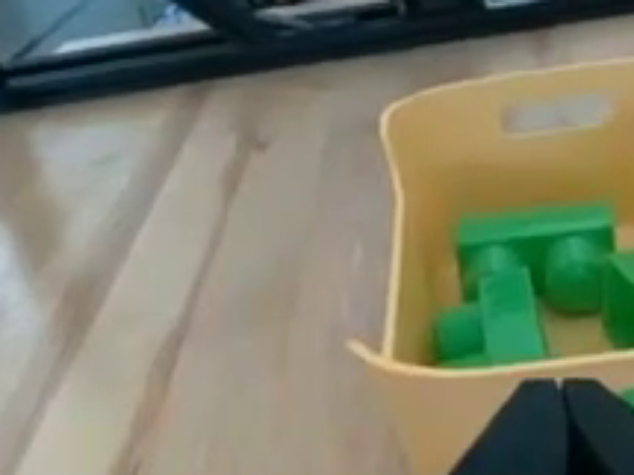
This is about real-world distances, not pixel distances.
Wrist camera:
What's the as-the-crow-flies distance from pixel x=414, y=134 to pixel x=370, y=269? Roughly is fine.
around 0.07 m

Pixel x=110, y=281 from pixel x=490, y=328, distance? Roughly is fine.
around 0.23 m

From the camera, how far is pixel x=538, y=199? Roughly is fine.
around 0.39 m

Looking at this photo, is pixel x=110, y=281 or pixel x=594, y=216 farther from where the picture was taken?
pixel x=110, y=281

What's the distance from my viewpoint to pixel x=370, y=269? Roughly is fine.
around 0.42 m

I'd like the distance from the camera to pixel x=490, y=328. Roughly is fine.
around 0.30 m

